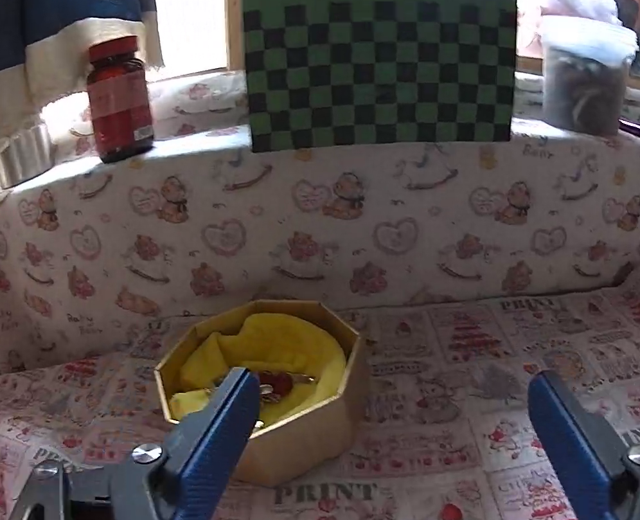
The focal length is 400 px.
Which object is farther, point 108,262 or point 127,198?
point 108,262

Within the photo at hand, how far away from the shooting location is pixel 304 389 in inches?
9.07

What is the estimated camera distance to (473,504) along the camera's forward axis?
6.22 inches

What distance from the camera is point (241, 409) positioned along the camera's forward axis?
9.9 cm

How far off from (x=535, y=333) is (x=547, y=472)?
134 millimetres

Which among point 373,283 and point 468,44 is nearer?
point 468,44

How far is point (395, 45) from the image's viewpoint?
0.211m

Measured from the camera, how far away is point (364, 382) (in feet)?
0.738

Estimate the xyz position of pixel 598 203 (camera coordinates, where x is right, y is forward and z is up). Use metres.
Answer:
(0.241, 0.280, 0.052)

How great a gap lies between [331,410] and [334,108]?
0.174 meters

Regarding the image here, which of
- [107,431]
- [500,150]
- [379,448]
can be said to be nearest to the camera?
[379,448]

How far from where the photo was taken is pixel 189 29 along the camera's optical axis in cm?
38.9

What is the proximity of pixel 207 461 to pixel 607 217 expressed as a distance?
0.360 metres

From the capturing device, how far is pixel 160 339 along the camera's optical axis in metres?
0.316

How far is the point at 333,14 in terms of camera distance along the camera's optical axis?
0.665 feet

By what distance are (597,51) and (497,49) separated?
0.129 metres

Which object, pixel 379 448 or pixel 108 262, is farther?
pixel 108 262

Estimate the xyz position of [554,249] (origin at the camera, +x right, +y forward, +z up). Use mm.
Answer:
(203, 301, 10)

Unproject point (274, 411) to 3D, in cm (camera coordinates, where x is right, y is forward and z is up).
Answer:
(-3.0, 22.5, -9.0)

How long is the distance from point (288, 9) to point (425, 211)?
0.579 ft

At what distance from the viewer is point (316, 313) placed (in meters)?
0.264

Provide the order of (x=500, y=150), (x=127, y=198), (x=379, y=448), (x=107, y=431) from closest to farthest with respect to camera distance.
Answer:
(x=379, y=448), (x=107, y=431), (x=500, y=150), (x=127, y=198)

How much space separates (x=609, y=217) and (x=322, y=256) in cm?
26.0
